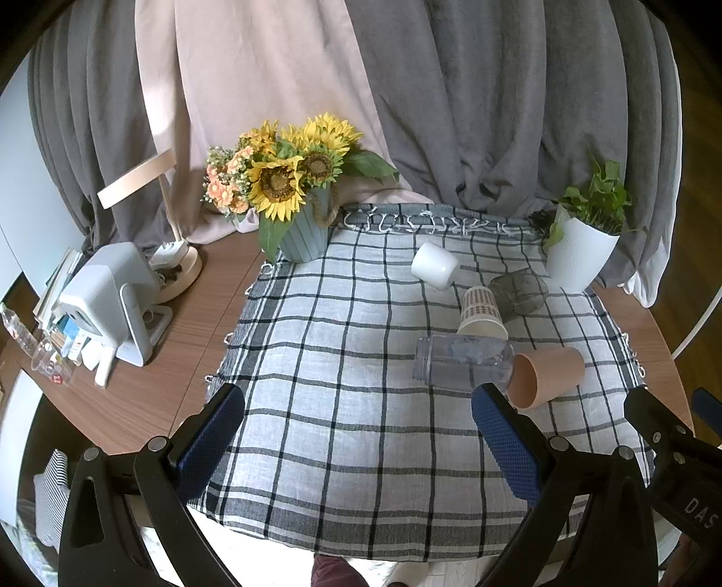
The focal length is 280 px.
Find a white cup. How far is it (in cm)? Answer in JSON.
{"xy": [434, 267], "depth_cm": 43.1}
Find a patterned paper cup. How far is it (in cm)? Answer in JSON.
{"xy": [481, 312], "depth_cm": 33.9}
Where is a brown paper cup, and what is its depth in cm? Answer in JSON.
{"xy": [548, 377], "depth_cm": 26.1}
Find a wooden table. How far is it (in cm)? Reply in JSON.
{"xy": [181, 343], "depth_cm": 42.1}
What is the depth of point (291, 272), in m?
0.521
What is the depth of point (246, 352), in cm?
39.4
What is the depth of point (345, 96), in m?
0.408
